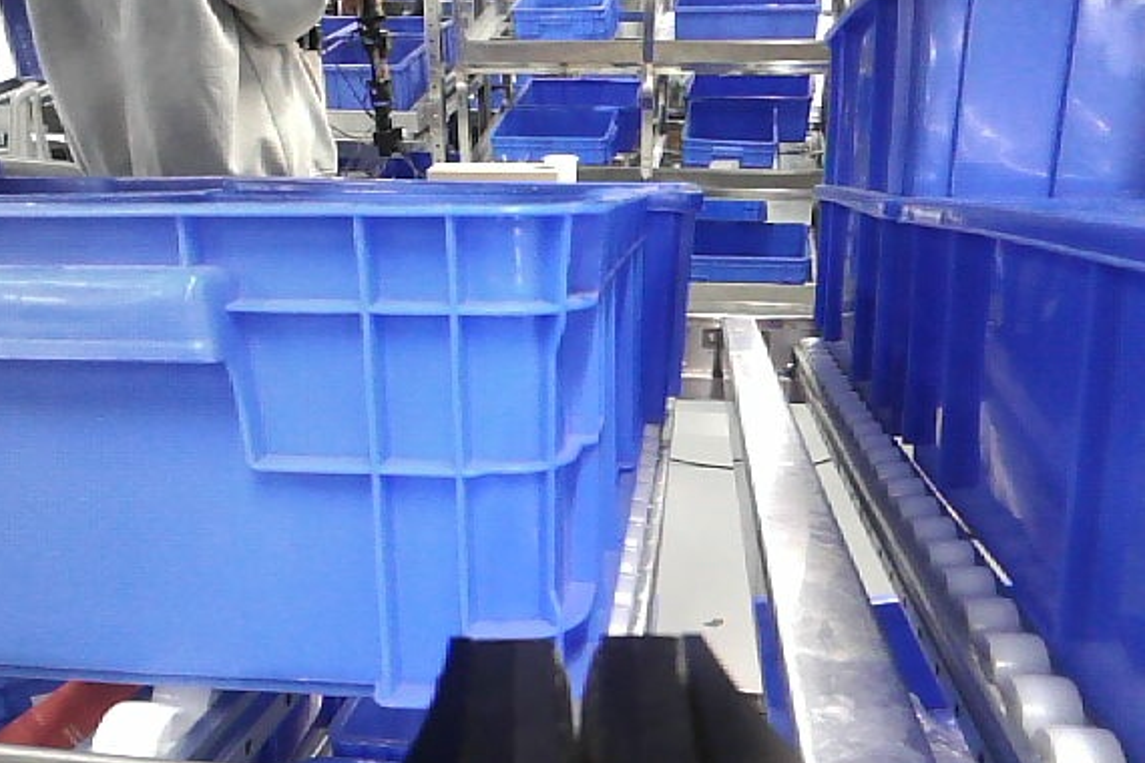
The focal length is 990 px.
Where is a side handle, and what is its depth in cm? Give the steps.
Pixel: (75, 316)
Edge pixels: (76, 360), (77, 270)
Span in the image = sqrt((77 - 76)^2 + (360 - 270)^2) = 90 px
Real span ≈ 2.6 cm
Depth = focal length * real span / span in the image = 990 * 2.6 / 90 = 28.6 cm
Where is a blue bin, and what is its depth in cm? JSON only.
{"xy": [288, 428], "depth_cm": 30.2}
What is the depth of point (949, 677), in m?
0.432
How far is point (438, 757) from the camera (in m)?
0.088
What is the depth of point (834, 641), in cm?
34.7
